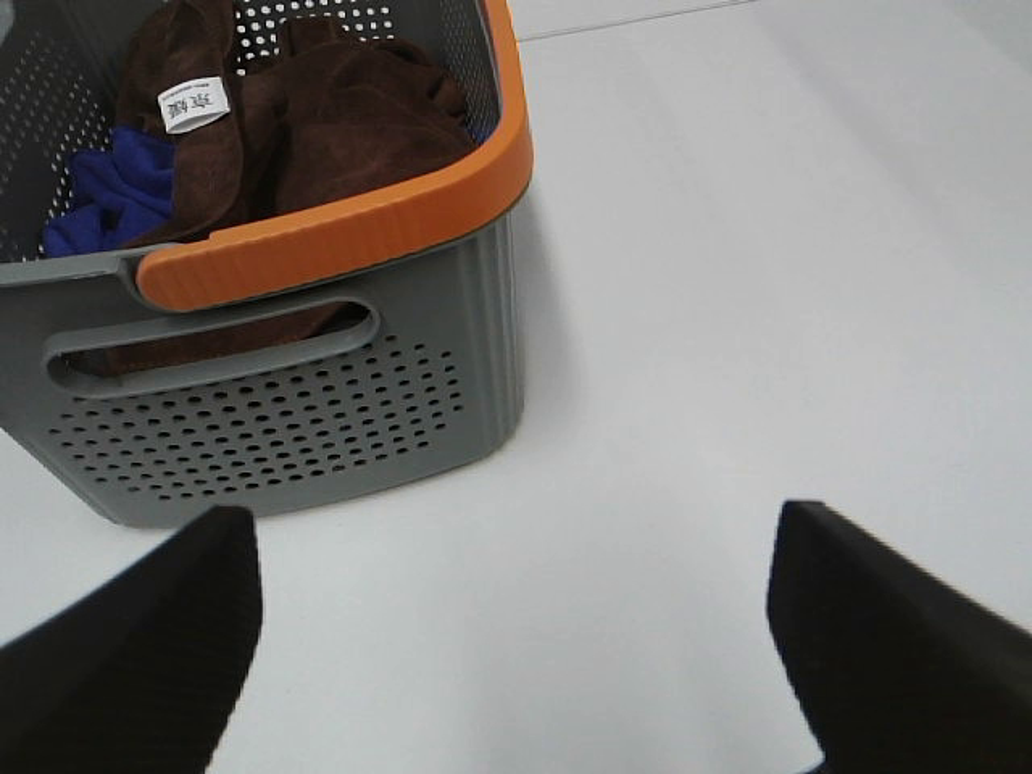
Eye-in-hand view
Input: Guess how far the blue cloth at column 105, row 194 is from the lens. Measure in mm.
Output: 456 millimetres.
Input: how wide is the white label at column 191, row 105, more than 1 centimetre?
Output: Yes.
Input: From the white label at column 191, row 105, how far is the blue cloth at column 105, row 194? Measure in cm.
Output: 8.7 centimetres.
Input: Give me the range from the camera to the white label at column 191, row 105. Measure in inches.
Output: 16.3 inches.
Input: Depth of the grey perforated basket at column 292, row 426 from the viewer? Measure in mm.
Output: 347 millimetres.
